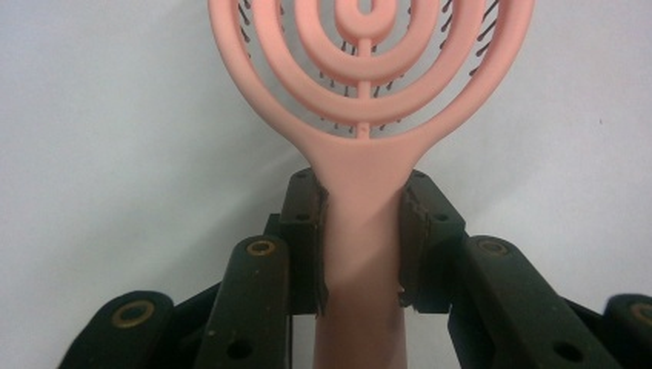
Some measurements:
Q1. Which is closer to where the photo was taken from, the spot at pixel (503,140) or the spot at pixel (480,76)?
A1. the spot at pixel (480,76)

Q2. Is the spot at pixel (585,262) nearer to the point the photo was taken from than the spot at pixel (25,94)? (yes/no)
A2. yes

Q3. Measure how far the spot at pixel (25,94) and the spot at pixel (46,120) are from each other. Round it. Say it as you would aloud.
A3. two centimetres

